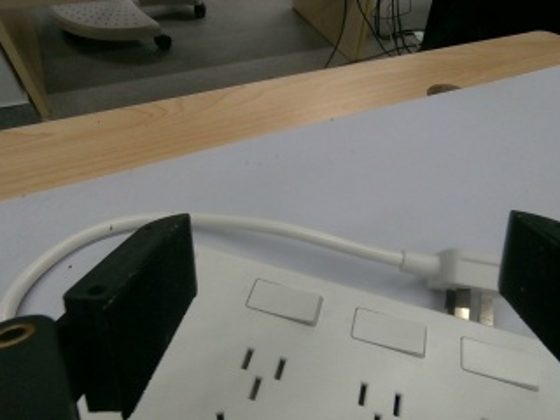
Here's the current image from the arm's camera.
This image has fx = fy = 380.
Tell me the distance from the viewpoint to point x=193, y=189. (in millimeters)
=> approx. 231 millimeters
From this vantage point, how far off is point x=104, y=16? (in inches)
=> approx. 61.2 inches
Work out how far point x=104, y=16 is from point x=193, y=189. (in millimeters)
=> approx. 1655 millimeters
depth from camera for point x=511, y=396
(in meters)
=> approx. 0.135 meters
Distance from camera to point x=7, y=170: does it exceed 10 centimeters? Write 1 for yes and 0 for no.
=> 1
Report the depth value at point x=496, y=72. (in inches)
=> approx. 15.3 inches
